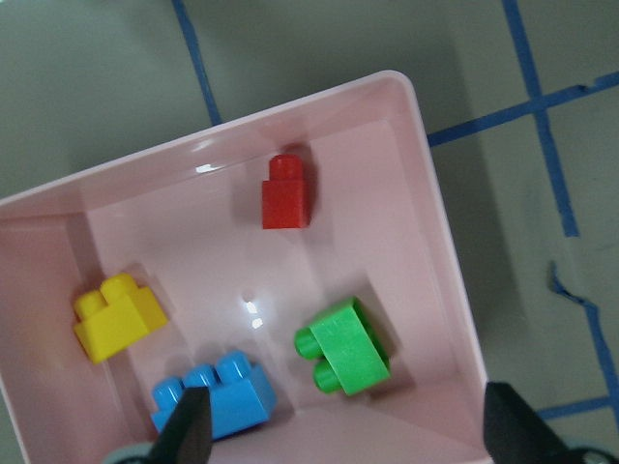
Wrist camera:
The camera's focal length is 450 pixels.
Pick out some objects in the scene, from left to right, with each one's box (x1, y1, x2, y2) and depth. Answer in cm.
1. pink plastic bin: [0, 72, 489, 464], 38.5 cm
2. yellow toy block: [74, 273, 167, 363], 37.2 cm
3. blue toy block: [151, 351, 277, 440], 36.0 cm
4. red toy block: [262, 154, 310, 229], 34.1 cm
5. green toy block: [294, 297, 391, 395], 34.3 cm

